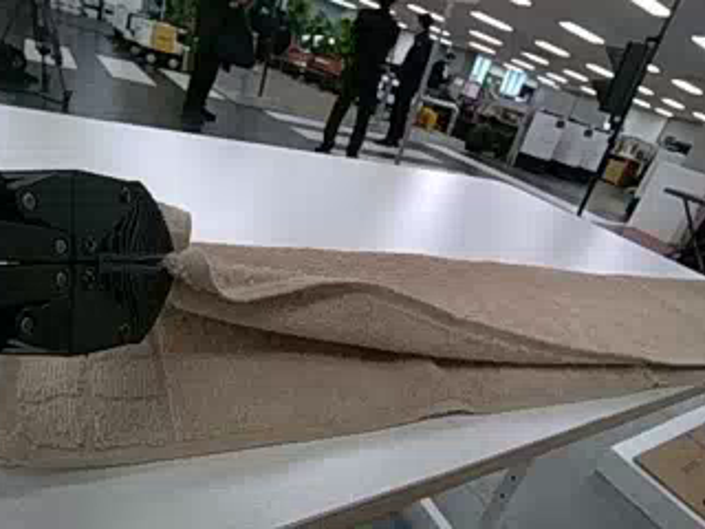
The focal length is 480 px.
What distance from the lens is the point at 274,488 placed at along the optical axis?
191mm

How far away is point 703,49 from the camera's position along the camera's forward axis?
6093 millimetres

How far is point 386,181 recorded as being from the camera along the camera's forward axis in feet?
2.436

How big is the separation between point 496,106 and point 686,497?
6192 millimetres

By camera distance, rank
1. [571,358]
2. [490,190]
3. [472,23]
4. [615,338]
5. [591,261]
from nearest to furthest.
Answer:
[571,358], [615,338], [591,261], [490,190], [472,23]

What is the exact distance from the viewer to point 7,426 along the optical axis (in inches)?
6.76

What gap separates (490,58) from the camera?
6557mm

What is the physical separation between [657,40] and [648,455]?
4.745 metres

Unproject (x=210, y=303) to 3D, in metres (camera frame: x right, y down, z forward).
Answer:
(-0.072, 0.019, 0.237)

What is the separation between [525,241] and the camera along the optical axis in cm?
65.2

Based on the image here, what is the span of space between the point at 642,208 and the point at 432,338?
6885mm

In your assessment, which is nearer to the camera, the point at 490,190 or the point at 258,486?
the point at 258,486

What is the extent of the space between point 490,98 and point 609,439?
19.463 ft

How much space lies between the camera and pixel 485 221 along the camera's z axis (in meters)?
0.697

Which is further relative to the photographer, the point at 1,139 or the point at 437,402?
the point at 1,139

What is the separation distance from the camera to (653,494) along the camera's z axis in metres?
1.407

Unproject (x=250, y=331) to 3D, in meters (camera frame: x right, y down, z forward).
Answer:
(-0.058, 0.038, 0.269)

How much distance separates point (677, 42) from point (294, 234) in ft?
24.765

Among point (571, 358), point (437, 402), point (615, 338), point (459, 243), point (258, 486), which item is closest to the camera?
point (258, 486)

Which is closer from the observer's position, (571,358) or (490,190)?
(571,358)

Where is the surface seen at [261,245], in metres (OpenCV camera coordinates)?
(-0.070, -0.014, 0.360)

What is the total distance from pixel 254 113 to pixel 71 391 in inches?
244.13

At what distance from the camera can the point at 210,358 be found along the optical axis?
241 mm
